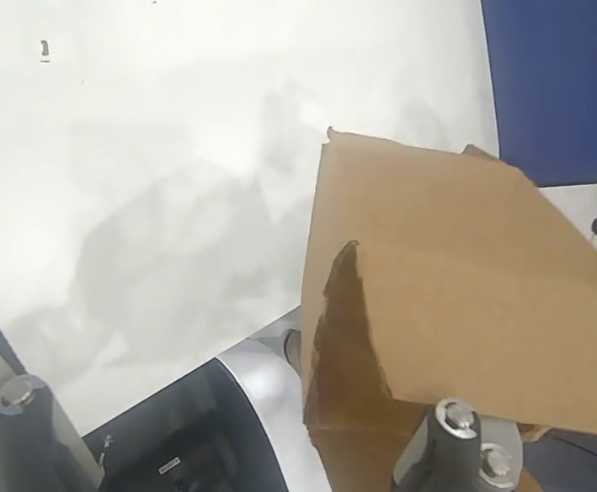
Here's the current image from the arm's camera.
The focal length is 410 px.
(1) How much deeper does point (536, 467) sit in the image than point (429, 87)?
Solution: 162 millimeters.
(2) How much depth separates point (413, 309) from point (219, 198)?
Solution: Around 184 millimeters, I think.
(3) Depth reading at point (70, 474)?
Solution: Maybe 64 millimeters.
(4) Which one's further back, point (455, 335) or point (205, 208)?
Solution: Looks like point (205, 208).
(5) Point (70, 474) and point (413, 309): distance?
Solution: That's roughly 81 millimeters.
